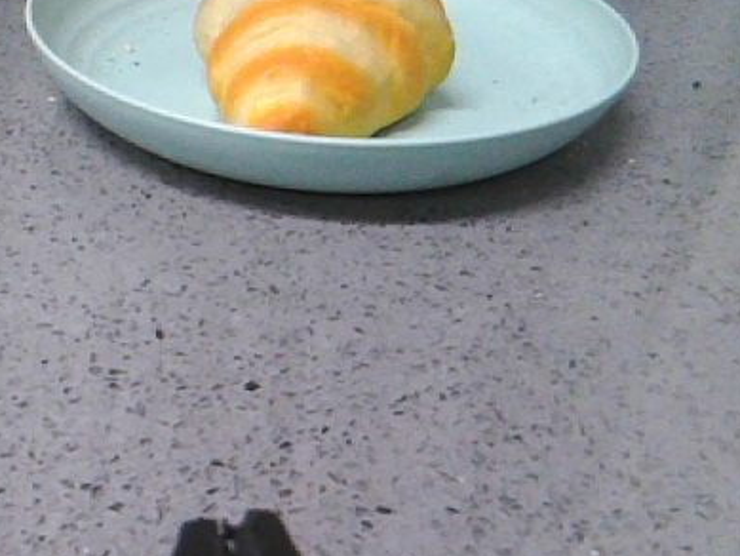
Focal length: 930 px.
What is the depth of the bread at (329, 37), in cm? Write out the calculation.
Real span ~ 7.6 cm
Edge pixels: (208, 78), (439, 1)
Span in the image = sqrt((439 - 208)**2 + (78 - 1)**2) = 243 px
Distance = focal length * real span / span in the image = 930 * 7.6 / 243 = 29.1 cm
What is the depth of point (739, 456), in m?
0.195
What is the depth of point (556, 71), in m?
0.336
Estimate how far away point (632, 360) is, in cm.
21.9
